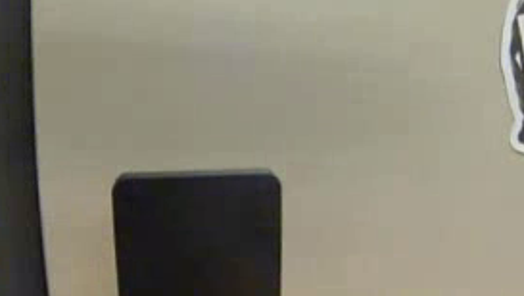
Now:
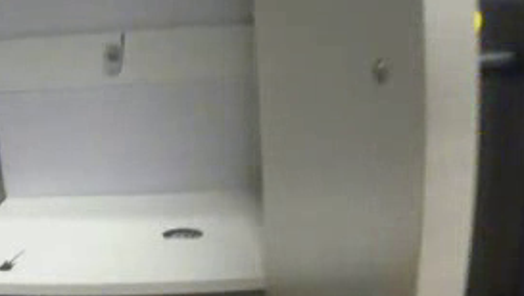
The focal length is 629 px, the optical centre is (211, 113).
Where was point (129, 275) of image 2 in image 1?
out of view
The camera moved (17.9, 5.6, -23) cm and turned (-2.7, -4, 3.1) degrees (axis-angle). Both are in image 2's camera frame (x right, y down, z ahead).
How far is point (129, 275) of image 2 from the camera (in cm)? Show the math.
Match in image 1: out of view, so can't triangulate
Depth by eye: about 55.7 cm
